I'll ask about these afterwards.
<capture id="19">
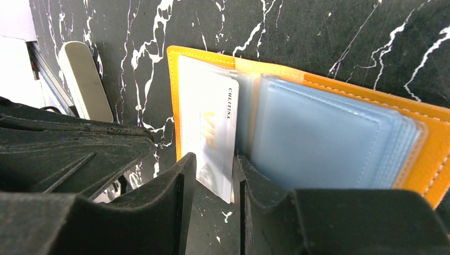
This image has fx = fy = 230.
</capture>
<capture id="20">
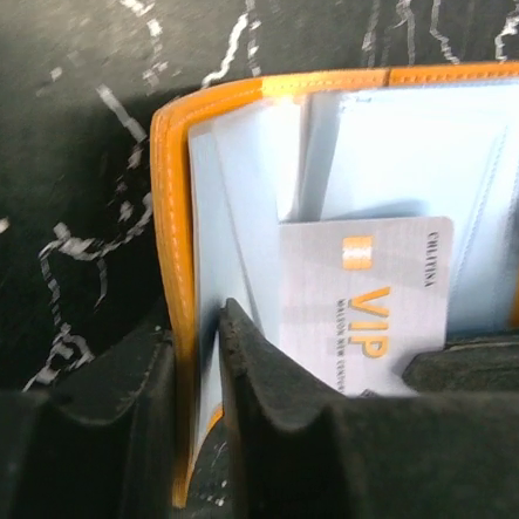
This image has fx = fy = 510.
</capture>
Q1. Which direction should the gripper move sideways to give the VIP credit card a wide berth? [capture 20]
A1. left

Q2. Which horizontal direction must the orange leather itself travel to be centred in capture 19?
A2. left

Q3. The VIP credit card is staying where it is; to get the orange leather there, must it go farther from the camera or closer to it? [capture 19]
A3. farther

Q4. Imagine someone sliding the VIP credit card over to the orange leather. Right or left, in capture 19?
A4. right

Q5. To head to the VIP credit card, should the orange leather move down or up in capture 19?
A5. up

